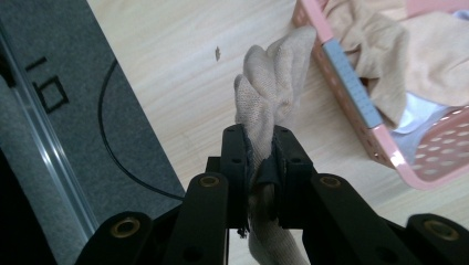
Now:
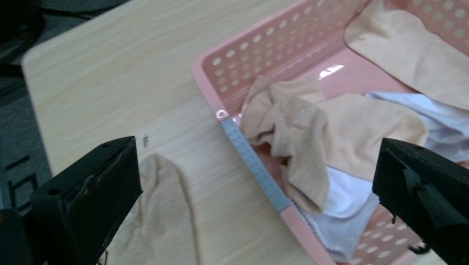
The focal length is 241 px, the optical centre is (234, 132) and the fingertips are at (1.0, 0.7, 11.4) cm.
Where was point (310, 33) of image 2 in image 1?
out of view
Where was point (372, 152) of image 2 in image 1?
[447, 77]
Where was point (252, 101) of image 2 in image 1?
[331, 15]
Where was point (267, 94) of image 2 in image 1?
[348, 8]
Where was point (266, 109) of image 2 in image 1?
[346, 26]
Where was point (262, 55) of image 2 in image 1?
out of view
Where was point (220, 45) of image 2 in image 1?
out of view
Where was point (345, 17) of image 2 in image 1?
out of view
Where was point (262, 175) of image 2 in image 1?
[361, 95]
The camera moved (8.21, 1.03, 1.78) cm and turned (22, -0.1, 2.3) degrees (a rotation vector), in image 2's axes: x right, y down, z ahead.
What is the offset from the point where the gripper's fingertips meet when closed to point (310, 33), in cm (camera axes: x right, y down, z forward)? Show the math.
Same point in image 1: out of view, so can't triangulate
Depth ≈ 27.2 cm
Right of the camera = (x - centre x) × depth / focal length = (310 - 234) × 27.2 / 241 = 8.6 cm
Down from the camera = (y - centre y) × depth / focal length = (33 - 132) × 27.2 / 241 = -11.2 cm
From the fingertips = (right, down, depth) - fingertips = (8.6, -11.2, 27.2) - (1.0, 0.7, 11.4) = (7.6, -11.9, 15.8) cm
If I closed now, would that point be between the fingertips? no
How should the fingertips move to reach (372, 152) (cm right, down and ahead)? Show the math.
Same point in image 1: (447, 77)
Lens distortion: small
Without the rotation = (447, 77) rotated by (-22, 0.1, -2.3) degrees = (443, 162)
Shift in x = 443 - 372 = 71 px
Pixels from centre = 443 - 234 = 209 px
Depth = (focal length × move right - pixels from centre × move ahead) / shift = (241 × 8.21 - 209 × 1.78) / 71 = (1978.61 - 372.02) / 71 = 1606.59 / 71 = 22.6 cm
Right of the camera = (x - centre x) × depth / focal length = (372 - 234) × 22.6 / 241 = 12.9 cm
Down from the camera = (y - centre y) × depth / focal length = (152 - 132) × 22.6 / 241 = 1.9 cm
From the fingertips = (right, down, depth) - fingertips = (12.9, 1.9, 22.6) - (1.0, 0.7, 11.4) = (11.9, 1.2, 11.2) cm
If I closed now, would that point be between the fingertips? no
